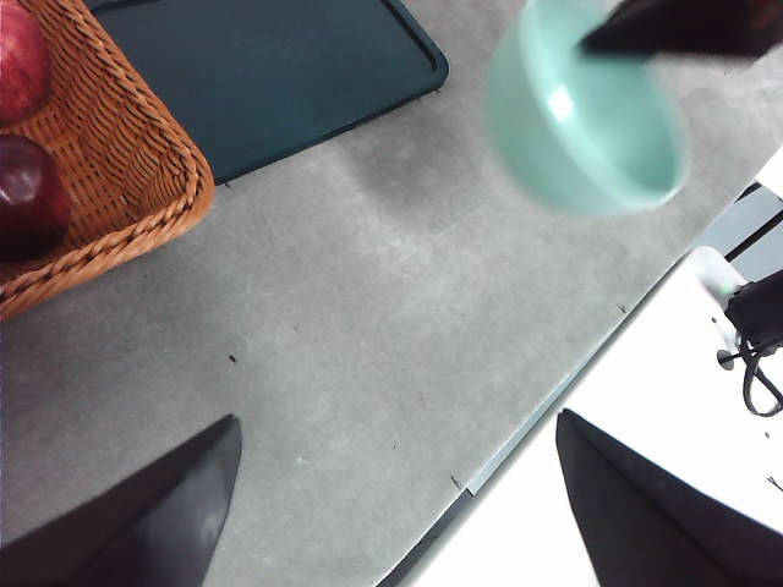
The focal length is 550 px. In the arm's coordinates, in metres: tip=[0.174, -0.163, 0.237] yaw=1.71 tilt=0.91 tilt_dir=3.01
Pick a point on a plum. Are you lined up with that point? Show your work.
Plum: pixel (31, 196)
Where the gripper would land if lowered vertically: (273, 532)
Offset right in the image ~ -0.141 m
Offset up in the image ~ 0.140 m
Image right, in the arm's axes = (cos(yaw), sin(yaw)) = (cos(1.71), sin(1.71)) = (-0.139, 0.990)
Image up, in the arm's axes = (-sin(yaw), cos(yaw)) = (-0.990, -0.139)
Move = offset right * image right + offset up * image up = -0.141 * (-0.139, 0.990) + 0.140 * (-0.990, -0.139) = (-0.119, -0.159) m
New position = tip + move = (0.174, -0.163) + (-0.119, -0.159) = (0.055, -0.322) m
Length of the move = sqrt((-0.119)**2 + (-0.159)**2) = 0.199 m
Lined up (within 0.02 m)? 0.199 >= 0.02, so no
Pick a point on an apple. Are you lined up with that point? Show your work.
Apple: pixel (18, 61)
Where the gripper would land if lowered vertically: (273, 532)
Offset right in the image ~ -0.163 m
Offset up in the image ~ 0.210 m
Image right, in the arm's axes = (cos(yaw), sin(yaw)) = (cos(1.71), sin(1.71)) = (-0.139, 0.990)
Image up, in the arm's axes = (-sin(yaw), cos(yaw)) = (-0.990, -0.139)
Move = offset right * image right + offset up * image up = -0.163 * (-0.139, 0.990) + 0.210 * (-0.990, -0.139) = (-0.185, -0.191) m
New position = tip + move = (0.174, -0.163) + (-0.185, -0.191) = (-0.011, -0.354) m
Length of the move = sqrt((-0.185)**2 + (-0.191)**2) = 0.266 m
Lined up (within 0.02 m)? 0.266 >= 0.02, so no
